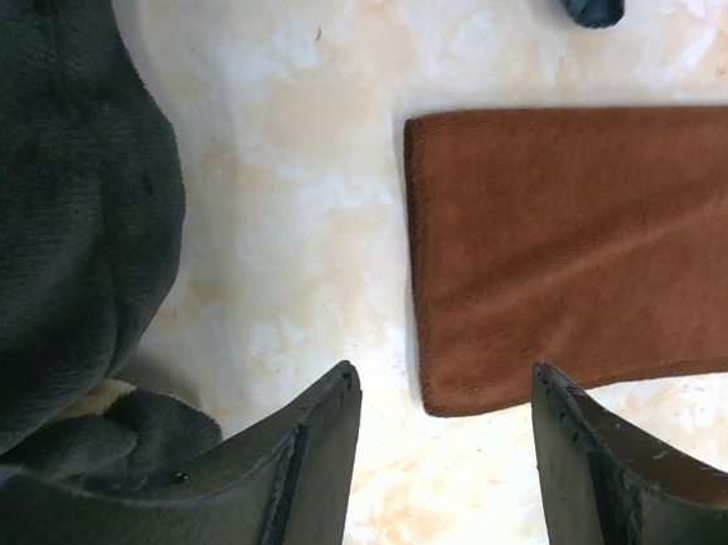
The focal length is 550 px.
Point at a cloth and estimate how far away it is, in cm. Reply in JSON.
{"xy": [648, 243], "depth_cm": 29.1}
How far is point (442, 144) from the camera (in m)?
0.259
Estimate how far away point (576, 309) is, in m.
0.288
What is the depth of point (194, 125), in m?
0.237
